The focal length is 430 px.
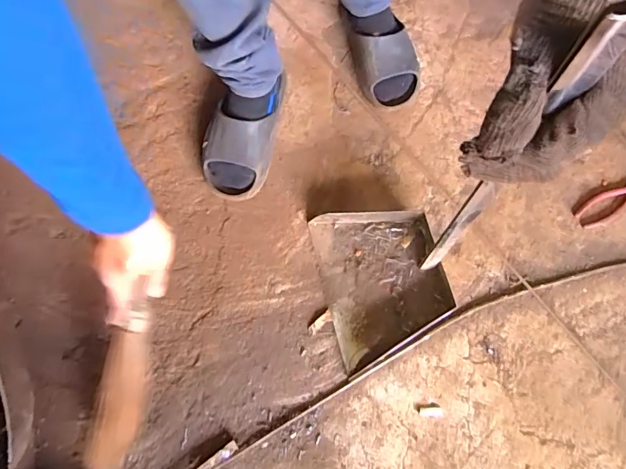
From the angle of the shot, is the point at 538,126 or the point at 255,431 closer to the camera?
the point at 538,126

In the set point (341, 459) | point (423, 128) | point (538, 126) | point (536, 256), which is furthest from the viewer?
point (423, 128)

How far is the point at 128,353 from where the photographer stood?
52.1 cm

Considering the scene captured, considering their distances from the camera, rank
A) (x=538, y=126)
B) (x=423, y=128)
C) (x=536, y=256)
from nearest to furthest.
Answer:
(x=538, y=126)
(x=536, y=256)
(x=423, y=128)

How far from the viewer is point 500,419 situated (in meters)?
0.625

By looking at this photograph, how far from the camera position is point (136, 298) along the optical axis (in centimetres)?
49.0

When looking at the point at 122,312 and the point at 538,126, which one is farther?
the point at 122,312

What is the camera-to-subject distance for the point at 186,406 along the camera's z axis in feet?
2.146

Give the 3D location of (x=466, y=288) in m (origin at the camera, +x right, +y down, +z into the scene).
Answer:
(0.253, 0.087, 0.687)

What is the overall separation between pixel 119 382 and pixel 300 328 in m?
0.254

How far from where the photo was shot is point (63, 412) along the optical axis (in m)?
0.642

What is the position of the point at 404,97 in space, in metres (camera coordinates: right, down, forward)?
(0.168, -0.250, 0.761)

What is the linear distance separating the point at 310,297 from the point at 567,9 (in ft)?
1.808

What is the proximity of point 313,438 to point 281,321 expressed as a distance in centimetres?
17.4

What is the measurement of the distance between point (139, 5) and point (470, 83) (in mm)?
749

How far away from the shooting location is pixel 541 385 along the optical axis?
633 mm

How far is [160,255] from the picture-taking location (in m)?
0.450

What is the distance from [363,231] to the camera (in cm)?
70.6

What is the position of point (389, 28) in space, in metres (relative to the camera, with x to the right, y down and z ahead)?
(0.140, -0.377, 0.758)

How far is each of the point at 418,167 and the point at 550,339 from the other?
1.167 feet

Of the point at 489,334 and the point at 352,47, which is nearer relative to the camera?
the point at 489,334

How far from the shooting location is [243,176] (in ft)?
2.392

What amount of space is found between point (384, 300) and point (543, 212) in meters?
0.325
